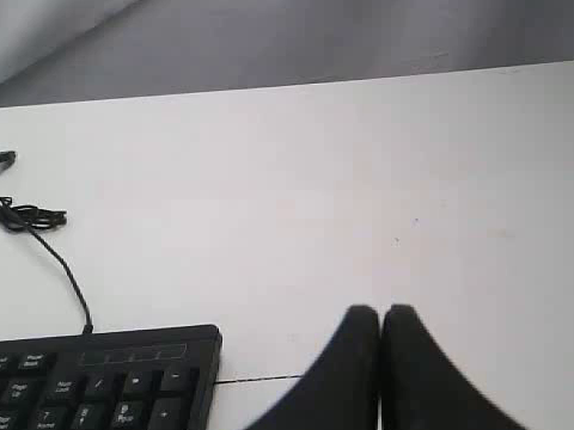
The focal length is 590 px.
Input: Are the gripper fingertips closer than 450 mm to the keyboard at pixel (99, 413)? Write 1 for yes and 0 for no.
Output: 1
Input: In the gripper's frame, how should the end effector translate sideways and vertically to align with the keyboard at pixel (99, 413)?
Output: left by 133 mm, then down by 120 mm
